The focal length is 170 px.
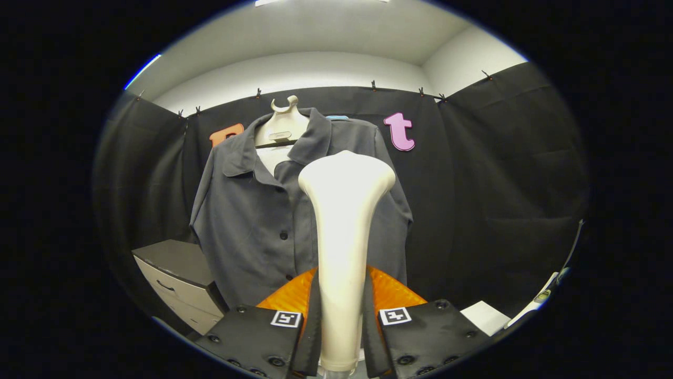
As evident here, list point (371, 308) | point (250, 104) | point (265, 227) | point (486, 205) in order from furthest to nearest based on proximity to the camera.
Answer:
point (250, 104) → point (486, 205) → point (265, 227) → point (371, 308)

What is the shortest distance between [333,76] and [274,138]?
132.9 centimetres

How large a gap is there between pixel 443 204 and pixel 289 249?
101.5 cm

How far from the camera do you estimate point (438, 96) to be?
1059 millimetres

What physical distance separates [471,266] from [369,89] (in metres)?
1.570

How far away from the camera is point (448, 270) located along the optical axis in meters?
0.935

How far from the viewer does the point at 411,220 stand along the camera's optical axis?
0.288m

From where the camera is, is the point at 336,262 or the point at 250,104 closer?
the point at 336,262

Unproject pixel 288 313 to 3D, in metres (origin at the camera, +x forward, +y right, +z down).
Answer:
(0.061, -0.025, 0.065)

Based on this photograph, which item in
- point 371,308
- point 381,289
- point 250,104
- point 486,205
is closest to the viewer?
point 371,308

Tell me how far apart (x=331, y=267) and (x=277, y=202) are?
0.772ft

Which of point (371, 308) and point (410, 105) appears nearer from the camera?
point (371, 308)

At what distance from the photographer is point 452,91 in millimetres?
1221

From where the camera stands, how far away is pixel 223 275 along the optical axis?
0.282 m

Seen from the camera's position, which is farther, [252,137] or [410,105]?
[410,105]

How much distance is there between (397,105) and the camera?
102.4 centimetres

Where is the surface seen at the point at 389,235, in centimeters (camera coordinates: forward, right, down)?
(28.8, 8.5, 7.8)

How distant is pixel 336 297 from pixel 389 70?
2128 millimetres

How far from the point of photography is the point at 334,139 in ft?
1.107

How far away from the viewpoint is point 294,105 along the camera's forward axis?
360 mm

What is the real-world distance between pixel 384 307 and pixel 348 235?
0.205ft

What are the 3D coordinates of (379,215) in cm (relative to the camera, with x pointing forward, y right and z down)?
(30.2, 6.9, 3.9)

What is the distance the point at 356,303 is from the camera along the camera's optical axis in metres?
0.092
